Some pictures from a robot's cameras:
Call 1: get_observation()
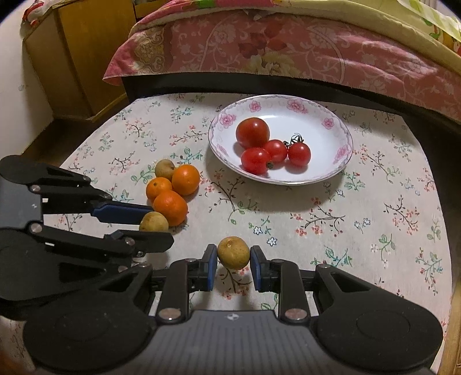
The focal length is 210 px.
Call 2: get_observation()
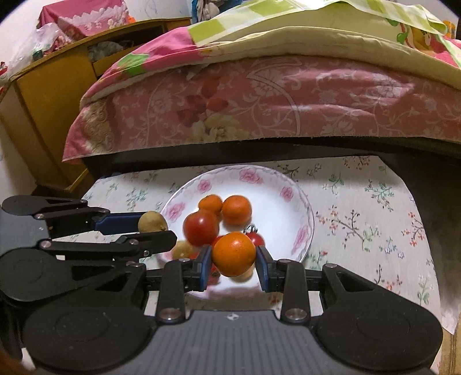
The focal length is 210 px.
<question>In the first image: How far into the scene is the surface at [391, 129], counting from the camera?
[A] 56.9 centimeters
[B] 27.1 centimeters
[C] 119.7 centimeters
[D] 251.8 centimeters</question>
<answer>B</answer>
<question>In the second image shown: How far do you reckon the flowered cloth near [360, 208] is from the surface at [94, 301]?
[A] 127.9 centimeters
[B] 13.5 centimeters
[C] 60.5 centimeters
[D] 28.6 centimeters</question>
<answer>D</answer>
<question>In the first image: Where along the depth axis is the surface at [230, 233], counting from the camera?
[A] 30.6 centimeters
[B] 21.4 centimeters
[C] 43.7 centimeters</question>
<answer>B</answer>
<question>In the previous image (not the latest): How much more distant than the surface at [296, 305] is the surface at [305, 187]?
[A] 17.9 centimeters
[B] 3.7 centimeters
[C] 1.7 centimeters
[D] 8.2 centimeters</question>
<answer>A</answer>
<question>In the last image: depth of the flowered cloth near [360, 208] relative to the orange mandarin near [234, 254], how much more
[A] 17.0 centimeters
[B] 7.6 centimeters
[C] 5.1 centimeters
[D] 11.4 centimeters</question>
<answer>D</answer>
